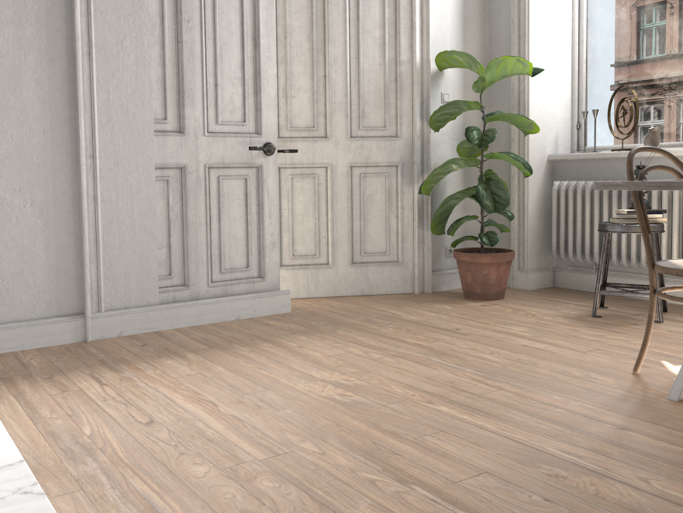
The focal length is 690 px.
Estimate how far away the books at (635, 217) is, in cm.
387.5
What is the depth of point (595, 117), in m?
4.598
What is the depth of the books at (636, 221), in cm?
388.5
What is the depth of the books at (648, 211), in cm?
387.3
